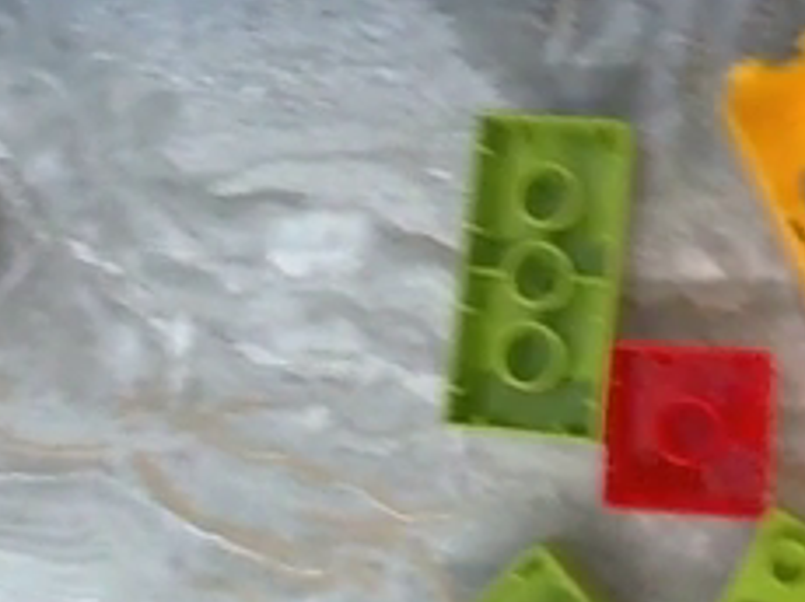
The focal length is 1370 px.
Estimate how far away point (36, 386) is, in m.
0.305
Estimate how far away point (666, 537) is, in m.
0.279
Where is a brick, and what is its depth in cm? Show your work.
Location: (684, 425)
Edges: (607, 425), (772, 435)
Size in the image = sqrt((772 - 607)^2 + (435 - 425)^2) = 165 px
True size: about 3.2 cm
Distance from the camera = focal length * true size / size in the image = 1370 * 3.2 / 165 = 26.6 cm
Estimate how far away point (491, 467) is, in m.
0.287
